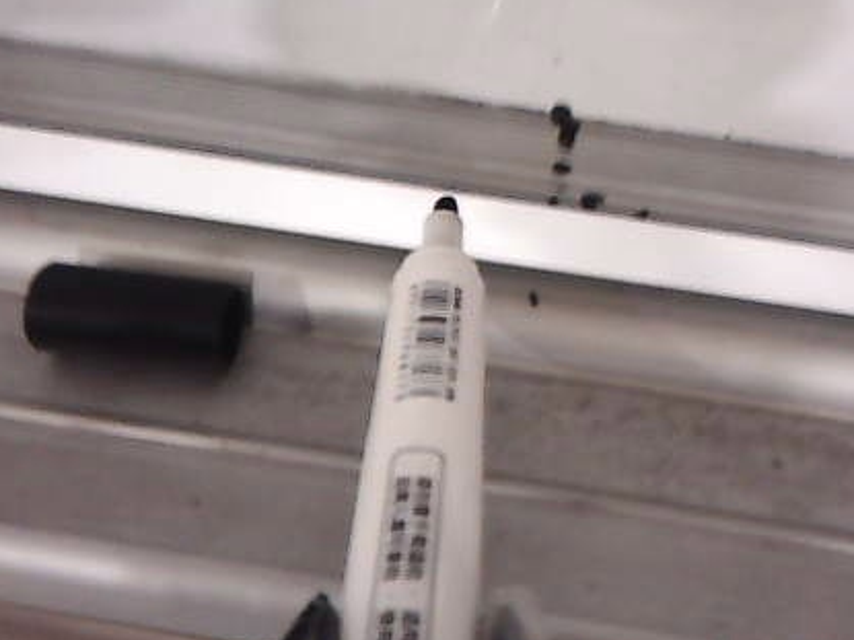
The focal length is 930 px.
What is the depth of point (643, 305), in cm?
16.5
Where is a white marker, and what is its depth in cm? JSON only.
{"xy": [414, 550], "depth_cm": 9.9}
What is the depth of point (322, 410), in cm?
15.2
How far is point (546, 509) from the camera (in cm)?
14.2
